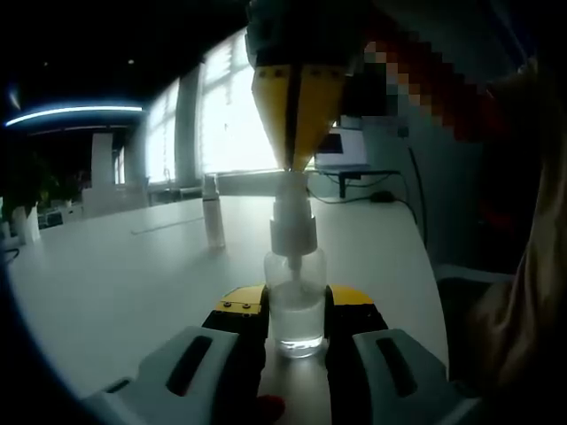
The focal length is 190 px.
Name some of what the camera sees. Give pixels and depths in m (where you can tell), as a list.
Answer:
- pump bottle (295, 305): 0.086 m
- white table (134, 282)
- cover (210, 188): 0.271 m

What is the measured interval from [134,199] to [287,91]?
48.99 inches

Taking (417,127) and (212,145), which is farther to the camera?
(212,145)

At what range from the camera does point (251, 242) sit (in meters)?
0.31

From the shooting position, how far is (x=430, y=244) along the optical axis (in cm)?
89.1

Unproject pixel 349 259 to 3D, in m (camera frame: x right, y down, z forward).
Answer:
(0.077, 0.069, 0.226)

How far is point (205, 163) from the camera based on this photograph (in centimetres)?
202.5

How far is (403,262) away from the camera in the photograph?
0.20 metres

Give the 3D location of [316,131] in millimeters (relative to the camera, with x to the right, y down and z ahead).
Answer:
(12, -33, 77)

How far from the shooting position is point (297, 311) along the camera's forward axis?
0.282ft

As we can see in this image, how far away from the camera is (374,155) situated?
38.15 inches

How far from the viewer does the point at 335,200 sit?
72.5cm

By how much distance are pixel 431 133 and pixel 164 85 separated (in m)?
3.92

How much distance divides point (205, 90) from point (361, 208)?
2.38 metres

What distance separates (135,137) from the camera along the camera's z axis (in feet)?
10.02

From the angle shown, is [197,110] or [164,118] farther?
[164,118]

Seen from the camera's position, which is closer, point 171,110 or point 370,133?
point 370,133

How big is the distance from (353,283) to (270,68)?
0.626ft
